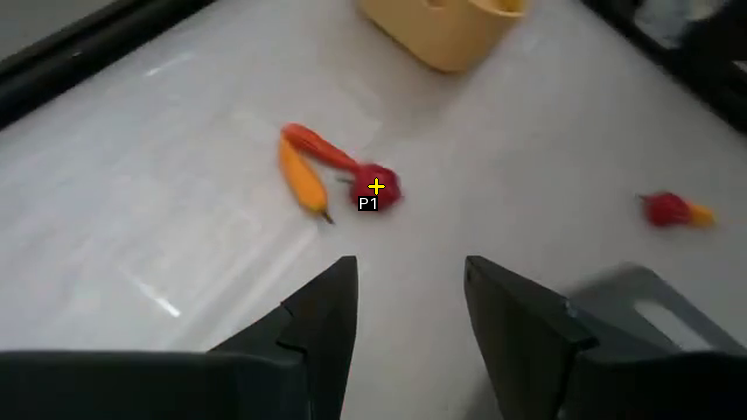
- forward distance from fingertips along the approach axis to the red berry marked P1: 138 millimeters
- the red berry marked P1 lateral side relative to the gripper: left
